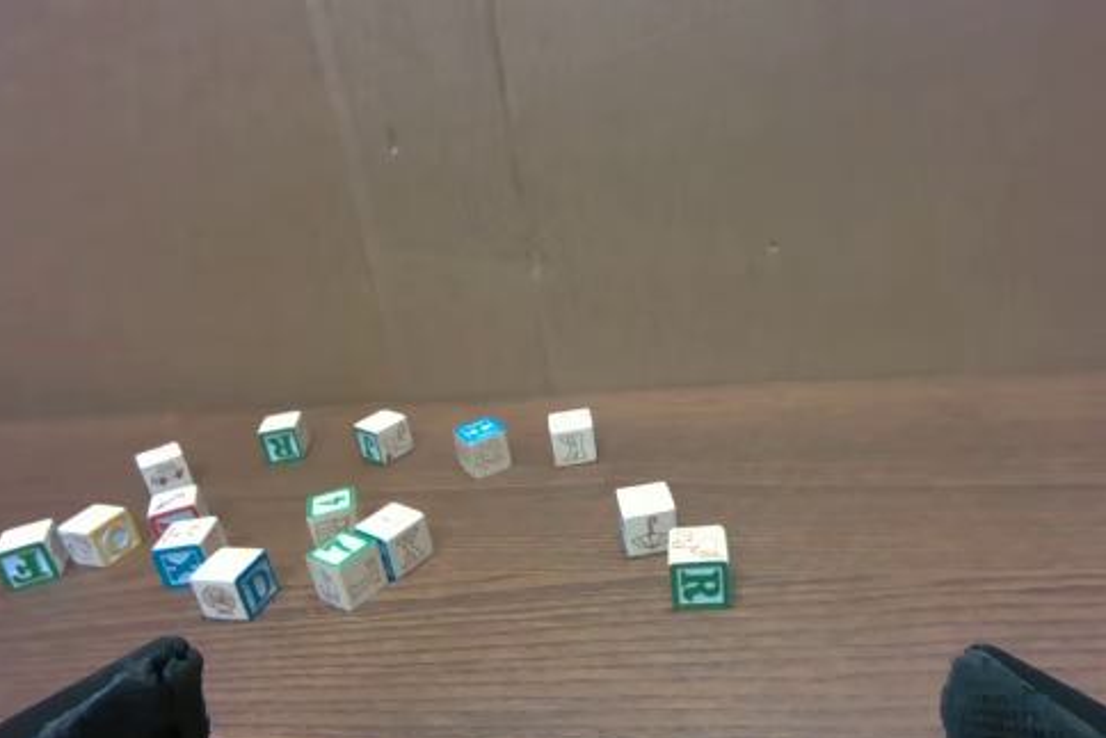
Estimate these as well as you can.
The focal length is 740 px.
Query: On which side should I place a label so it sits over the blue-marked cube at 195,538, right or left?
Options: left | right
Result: left
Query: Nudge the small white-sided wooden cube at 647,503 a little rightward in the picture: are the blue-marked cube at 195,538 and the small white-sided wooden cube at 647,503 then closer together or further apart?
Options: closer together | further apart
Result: further apart
